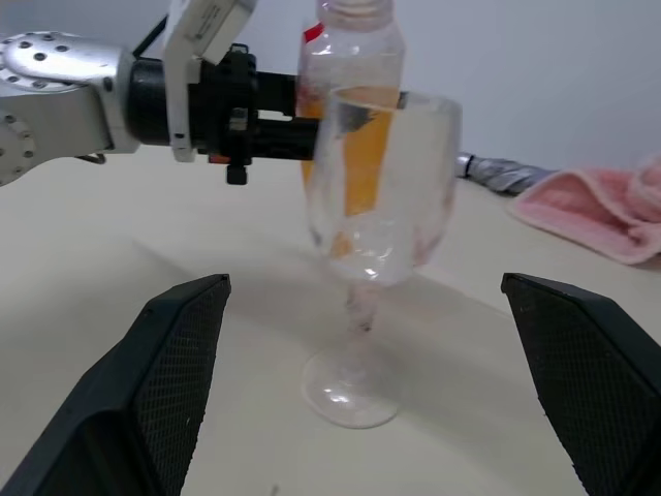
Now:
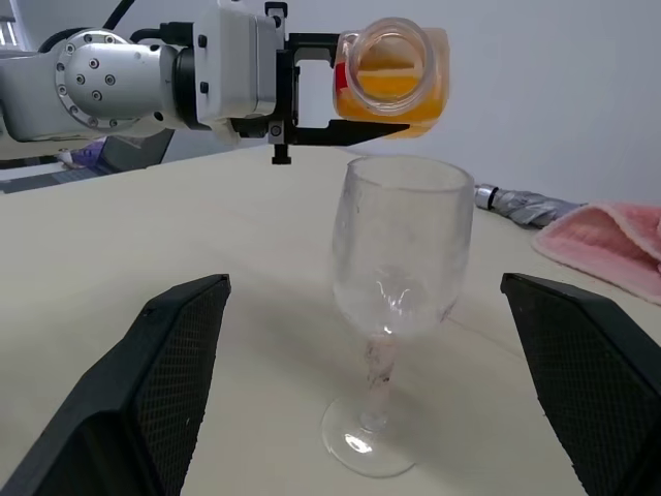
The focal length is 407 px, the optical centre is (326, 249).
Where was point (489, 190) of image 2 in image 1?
[465, 158]
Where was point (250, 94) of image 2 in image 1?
moved
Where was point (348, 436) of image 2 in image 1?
[329, 390]
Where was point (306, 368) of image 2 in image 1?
[284, 324]
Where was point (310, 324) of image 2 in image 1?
[287, 283]
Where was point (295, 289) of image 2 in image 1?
[272, 250]
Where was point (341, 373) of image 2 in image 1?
[320, 329]
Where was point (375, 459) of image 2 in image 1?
[357, 410]
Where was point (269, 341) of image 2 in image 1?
[244, 299]
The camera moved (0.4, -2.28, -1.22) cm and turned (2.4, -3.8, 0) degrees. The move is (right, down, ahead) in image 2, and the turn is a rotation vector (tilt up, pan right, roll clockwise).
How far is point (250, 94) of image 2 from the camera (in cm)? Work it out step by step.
Same point in image 1: it moved, so can't triangulate
Depth by eye ~ 20.3 cm
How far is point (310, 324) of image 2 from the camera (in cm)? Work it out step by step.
Same point in image 1: (287, 283)
Lens distortion: small
Without the rotation = (287, 283) rotated by (-2.4, 3.8, 0) degrees = (314, 300)
Disparity in y = 300 - 324 = -24 px
Pixels from centre = 300 - 249 = 51 px
Depth = (focal length * move down - pixels from centre * move ahead) / disparity = (407 * (-2.28) - 51 * (-1.22)) / (-24) = (-927.96 - (-62.22)) / (-24) = -865.74 / (-24) = 36.1 cm
